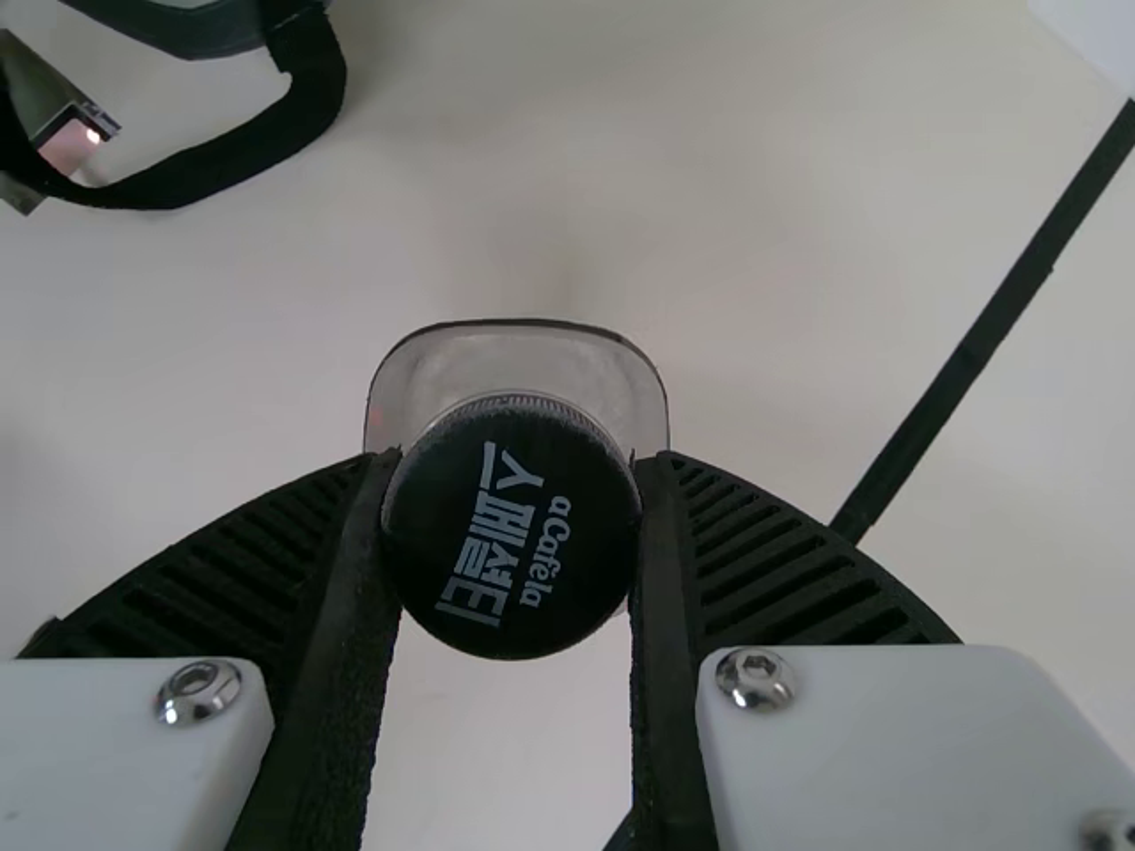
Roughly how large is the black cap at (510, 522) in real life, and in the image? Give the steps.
Actual span ≈ 4.0 cm
Edges: (510, 394), (510, 658)
Span in pixels = 658 - 394 = 264 px
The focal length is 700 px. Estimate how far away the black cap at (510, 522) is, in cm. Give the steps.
Depth = focal length * actual span / span in pixels = 700 * 4.0 / 264 = 10.6 cm
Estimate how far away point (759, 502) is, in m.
0.10
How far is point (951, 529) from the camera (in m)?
0.36
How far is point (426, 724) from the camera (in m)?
0.31
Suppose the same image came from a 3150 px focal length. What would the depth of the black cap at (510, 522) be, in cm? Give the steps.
Depth = focal length * actual span / span in pixels = 3150 * 4.0 / 264 = 47.7 cm
